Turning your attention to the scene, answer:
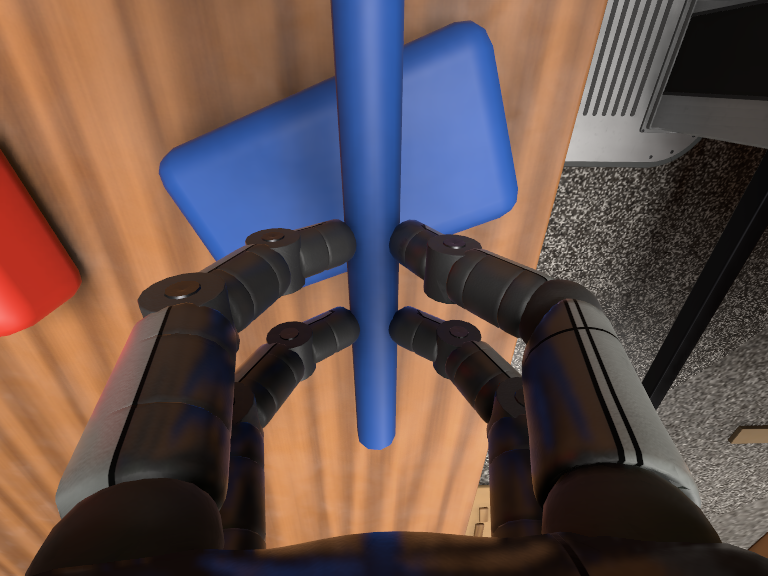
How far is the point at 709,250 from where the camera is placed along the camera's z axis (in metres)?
1.276

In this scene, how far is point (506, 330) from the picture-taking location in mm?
90

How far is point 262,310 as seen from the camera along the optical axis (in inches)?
3.72

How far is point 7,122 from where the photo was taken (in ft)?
0.790

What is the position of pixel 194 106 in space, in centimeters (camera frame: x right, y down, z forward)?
(-12.9, -12.3, 24.0)

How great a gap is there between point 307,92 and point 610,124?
0.874m

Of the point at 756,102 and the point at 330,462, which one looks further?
the point at 756,102

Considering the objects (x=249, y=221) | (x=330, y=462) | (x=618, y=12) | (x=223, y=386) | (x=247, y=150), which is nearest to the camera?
(x=223, y=386)

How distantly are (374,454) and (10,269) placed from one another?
385 millimetres

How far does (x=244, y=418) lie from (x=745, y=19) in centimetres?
95.8

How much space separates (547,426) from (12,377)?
50.8 centimetres

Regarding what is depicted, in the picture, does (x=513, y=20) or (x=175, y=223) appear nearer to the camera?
(x=513, y=20)

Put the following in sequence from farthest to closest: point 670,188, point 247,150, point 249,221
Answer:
point 670,188
point 249,221
point 247,150

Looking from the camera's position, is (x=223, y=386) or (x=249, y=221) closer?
(x=223, y=386)

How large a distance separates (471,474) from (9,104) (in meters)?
0.574

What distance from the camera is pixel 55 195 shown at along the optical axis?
0.876 ft

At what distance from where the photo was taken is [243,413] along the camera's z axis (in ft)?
0.311

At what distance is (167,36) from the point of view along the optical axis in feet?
0.721

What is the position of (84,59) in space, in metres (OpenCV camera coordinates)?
(-0.191, -0.145, 0.224)

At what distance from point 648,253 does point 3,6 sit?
1590mm

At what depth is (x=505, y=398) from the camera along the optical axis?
100 millimetres

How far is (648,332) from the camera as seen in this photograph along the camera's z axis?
57.61 inches

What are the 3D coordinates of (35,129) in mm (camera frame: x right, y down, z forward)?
(-241, -110, 244)
